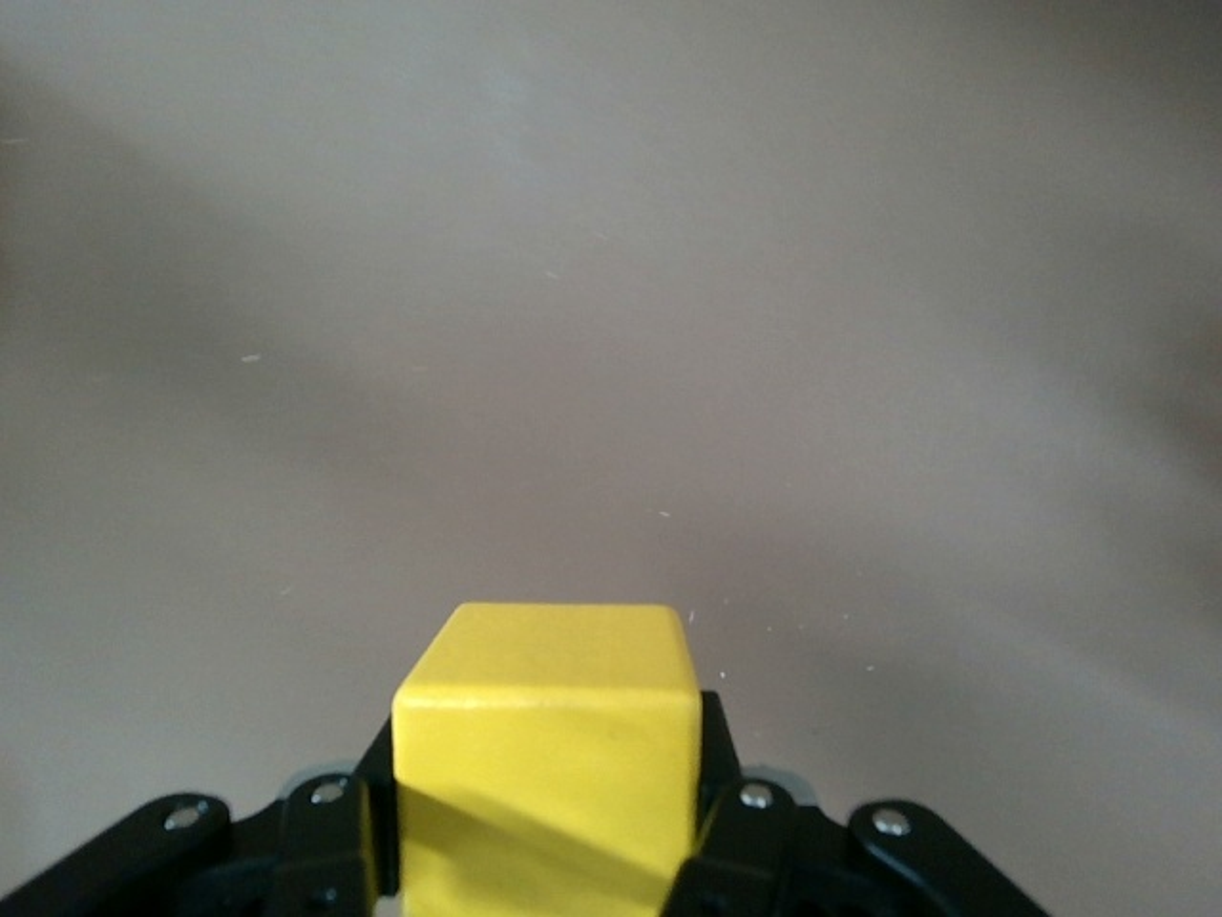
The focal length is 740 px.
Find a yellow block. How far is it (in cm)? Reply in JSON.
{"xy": [545, 717], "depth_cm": 12.1}
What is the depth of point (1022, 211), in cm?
37.5
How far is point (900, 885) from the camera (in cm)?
9.8
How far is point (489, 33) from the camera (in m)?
0.389
